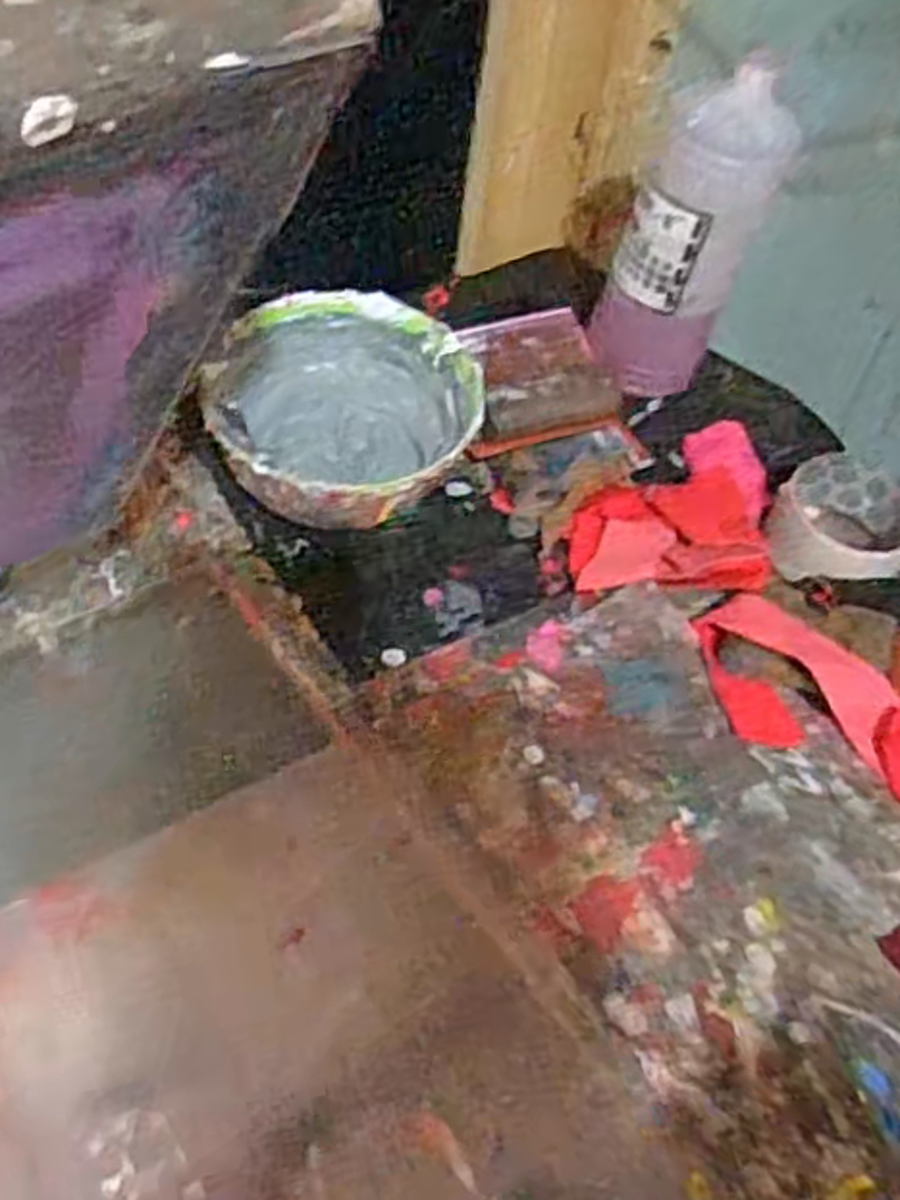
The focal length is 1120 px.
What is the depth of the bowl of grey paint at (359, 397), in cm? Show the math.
Edges: (198, 406), (484, 406)
True span ≈ 18.8 cm
Span in the image = 484 - 198 = 286 px
Distance from the camera = focal length · true span / span in the image = 1120 · 18.8 / 286 = 73.6 cm
